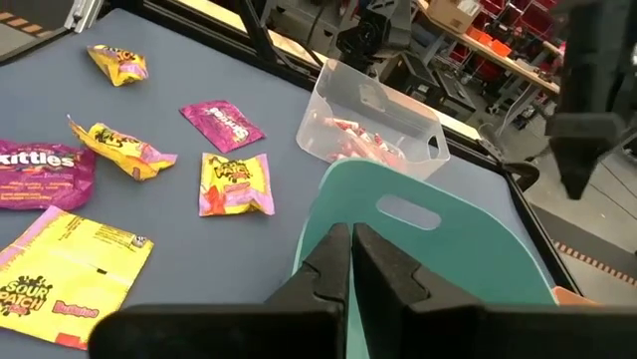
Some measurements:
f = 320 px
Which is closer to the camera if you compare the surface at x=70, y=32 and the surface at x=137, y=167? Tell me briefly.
The surface at x=137, y=167, it seems.
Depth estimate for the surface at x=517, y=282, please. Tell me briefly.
Somewhere near 252mm.
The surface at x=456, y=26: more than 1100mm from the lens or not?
yes
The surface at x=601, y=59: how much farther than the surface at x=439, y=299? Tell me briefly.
Looks like 257mm.
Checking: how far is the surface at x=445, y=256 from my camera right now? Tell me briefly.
Depth: 290mm.
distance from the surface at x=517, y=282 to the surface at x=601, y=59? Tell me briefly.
Looks like 244mm.
